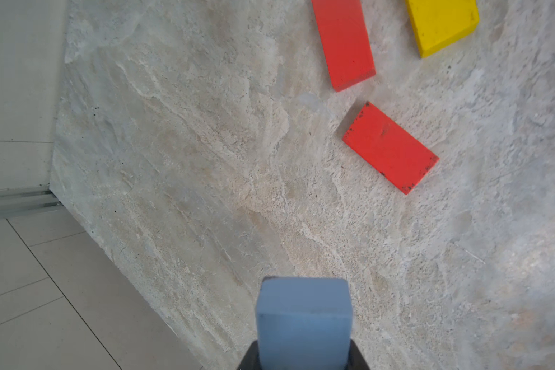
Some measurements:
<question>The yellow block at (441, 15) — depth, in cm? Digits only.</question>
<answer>13.7</answer>
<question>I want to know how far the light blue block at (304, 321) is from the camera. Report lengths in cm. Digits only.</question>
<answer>6.8</answer>
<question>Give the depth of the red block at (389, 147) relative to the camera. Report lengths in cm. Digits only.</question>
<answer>16.3</answer>
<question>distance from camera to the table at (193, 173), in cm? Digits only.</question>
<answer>25.0</answer>
